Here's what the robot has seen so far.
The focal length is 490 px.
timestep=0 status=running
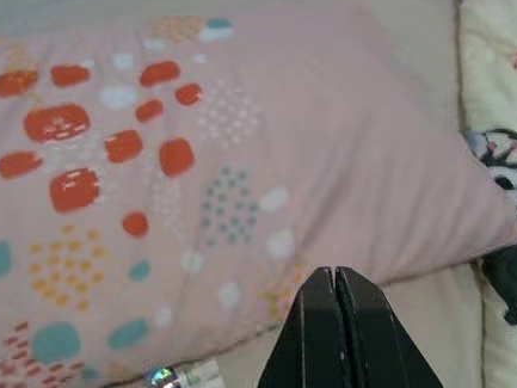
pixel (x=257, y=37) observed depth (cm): 48.9
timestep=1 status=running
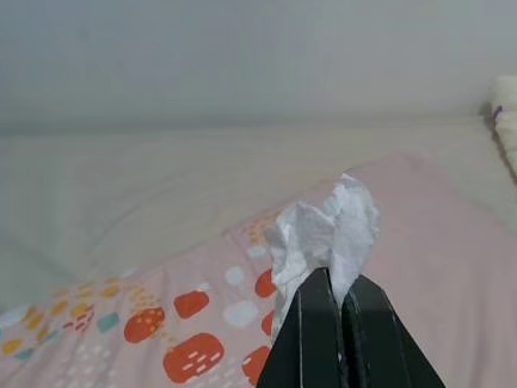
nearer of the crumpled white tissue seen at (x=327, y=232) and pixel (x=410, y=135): crumpled white tissue seen at (x=327, y=232)
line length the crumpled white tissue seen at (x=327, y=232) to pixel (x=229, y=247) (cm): 36.4
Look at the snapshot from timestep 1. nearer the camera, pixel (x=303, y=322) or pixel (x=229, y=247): pixel (x=303, y=322)
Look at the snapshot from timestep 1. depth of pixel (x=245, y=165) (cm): 82.9
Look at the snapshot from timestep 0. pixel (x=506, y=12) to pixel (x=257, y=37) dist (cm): 47.1
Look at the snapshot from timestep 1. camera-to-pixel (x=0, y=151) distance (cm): 92.7
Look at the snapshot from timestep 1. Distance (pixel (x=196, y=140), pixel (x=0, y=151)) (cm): 36.0
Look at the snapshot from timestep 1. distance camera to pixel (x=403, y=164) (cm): 61.7
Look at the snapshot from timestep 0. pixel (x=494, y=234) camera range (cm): 47.2
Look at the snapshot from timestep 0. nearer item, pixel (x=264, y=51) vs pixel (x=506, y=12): pixel (x=264, y=51)
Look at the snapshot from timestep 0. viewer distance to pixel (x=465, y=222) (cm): 45.5
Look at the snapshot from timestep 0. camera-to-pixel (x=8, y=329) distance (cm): 33.9
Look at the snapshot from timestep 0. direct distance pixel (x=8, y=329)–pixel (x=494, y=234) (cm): 43.3
